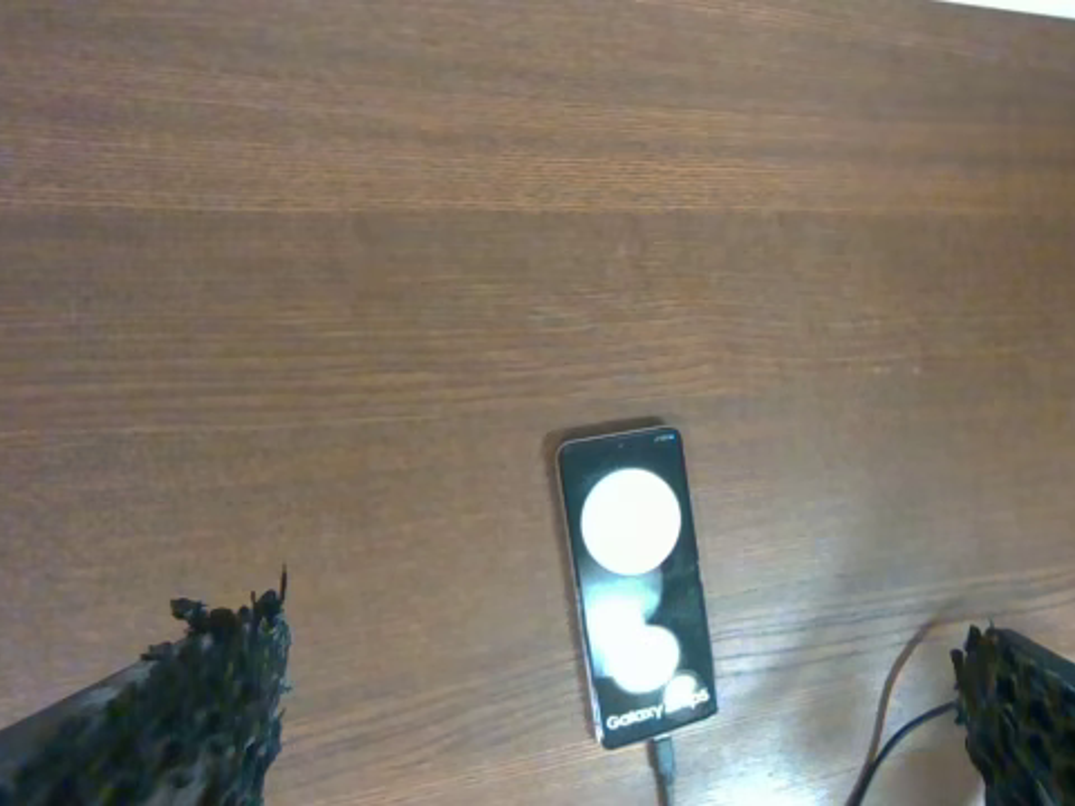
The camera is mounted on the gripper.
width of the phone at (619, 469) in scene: 2.7 inches
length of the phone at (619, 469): 6.5 inches
